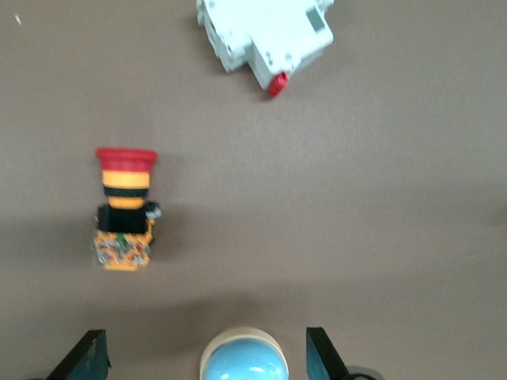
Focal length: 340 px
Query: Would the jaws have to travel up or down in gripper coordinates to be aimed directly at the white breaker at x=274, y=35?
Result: Up.
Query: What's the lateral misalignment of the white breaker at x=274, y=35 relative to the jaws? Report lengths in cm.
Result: Right: 3.9 cm.
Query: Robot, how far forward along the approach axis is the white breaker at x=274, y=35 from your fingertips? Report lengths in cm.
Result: 5.6 cm.
